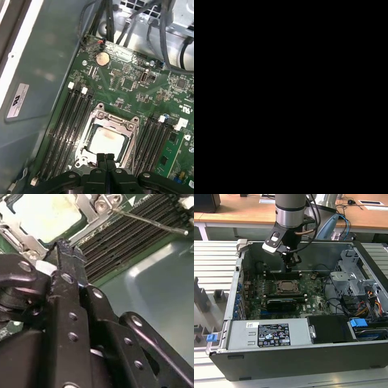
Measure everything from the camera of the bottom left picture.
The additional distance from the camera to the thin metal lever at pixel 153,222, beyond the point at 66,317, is 145mm.
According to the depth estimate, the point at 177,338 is 198mm from the camera.
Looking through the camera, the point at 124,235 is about 241mm away.
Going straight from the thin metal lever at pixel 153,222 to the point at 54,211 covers 81mm.
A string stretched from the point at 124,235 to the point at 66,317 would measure 164mm.
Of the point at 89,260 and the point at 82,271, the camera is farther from the point at 89,260.
